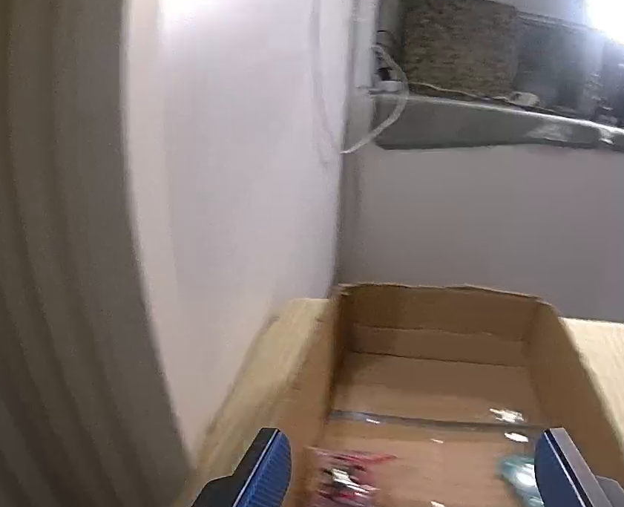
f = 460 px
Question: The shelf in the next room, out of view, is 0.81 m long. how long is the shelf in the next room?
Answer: 0.81 m

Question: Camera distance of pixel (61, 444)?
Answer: 11 inches

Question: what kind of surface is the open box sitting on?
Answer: A light wood-look tabletop

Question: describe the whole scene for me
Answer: An open cardboard box sits on a light wooden surface next to a pale wall, with a shiny reddish-pink item and a teal item inside. Two blue-ridged gripper fingers show at the bottom edge. A white cable hangs by a grey ledge at the back, and there are beige vertical folds on the left.

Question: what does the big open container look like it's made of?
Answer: Brown cardboard

